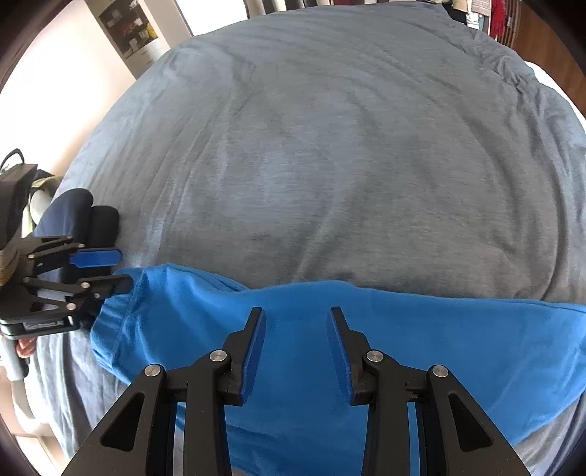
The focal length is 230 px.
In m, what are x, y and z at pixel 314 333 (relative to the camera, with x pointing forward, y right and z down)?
(0.142, 0.011, 0.055)

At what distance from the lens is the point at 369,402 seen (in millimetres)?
62

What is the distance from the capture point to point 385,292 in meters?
0.15

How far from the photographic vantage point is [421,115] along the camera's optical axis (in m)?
0.22

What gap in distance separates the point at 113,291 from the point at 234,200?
0.14m

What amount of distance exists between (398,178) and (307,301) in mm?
142

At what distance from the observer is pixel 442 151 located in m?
0.19

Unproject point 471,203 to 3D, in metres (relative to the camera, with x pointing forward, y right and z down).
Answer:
(0.168, 0.170, -0.045)

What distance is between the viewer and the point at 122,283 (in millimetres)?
148

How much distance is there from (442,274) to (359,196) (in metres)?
0.10

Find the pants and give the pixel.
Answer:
[366,330]

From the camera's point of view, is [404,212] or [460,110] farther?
[460,110]

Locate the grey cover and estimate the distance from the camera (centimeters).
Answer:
[330,147], 21.7 centimeters

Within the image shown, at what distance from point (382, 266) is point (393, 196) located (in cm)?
6.7

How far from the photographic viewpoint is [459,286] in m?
0.15

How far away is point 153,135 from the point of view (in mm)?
307

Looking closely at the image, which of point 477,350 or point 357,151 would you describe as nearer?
point 477,350

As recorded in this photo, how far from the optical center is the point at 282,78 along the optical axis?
0.950ft

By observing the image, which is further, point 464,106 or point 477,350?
point 464,106
